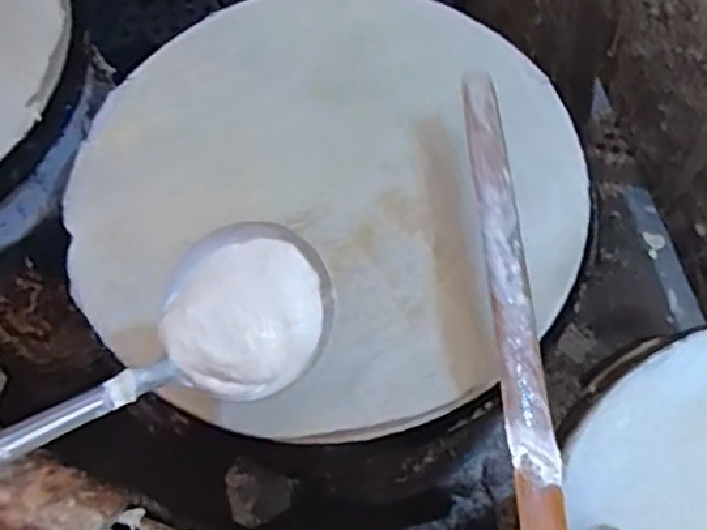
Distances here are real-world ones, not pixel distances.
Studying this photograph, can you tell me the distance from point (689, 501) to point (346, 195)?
0.304 metres

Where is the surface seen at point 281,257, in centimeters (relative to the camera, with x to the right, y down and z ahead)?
(-3.9, -0.4, 43.1)

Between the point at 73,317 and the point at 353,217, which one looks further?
the point at 73,317

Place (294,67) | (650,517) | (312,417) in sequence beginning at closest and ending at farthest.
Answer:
(650,517), (312,417), (294,67)

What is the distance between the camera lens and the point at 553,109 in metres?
0.609

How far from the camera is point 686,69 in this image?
1175 millimetres

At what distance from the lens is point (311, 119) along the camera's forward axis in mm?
611

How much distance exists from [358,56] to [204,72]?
0.419ft

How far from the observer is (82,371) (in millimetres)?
928

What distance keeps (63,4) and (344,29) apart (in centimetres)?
24.9

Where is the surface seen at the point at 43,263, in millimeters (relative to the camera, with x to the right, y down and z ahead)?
(-292, -3, 751)

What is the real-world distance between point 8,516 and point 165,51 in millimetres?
377

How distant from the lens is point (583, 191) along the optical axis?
0.585 m

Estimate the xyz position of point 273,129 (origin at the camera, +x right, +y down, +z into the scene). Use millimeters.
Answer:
(-63, -107, 607)

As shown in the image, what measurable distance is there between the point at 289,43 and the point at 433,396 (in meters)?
0.321

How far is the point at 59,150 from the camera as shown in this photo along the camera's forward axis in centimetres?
68.1

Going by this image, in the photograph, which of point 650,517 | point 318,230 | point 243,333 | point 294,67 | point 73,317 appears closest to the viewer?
point 243,333

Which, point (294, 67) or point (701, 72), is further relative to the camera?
point (701, 72)

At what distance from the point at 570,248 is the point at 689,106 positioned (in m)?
0.787

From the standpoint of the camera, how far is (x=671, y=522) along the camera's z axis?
0.462m

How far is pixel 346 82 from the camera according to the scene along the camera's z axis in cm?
62.6

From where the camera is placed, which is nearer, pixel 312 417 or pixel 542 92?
pixel 312 417

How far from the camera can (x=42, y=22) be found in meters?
0.665
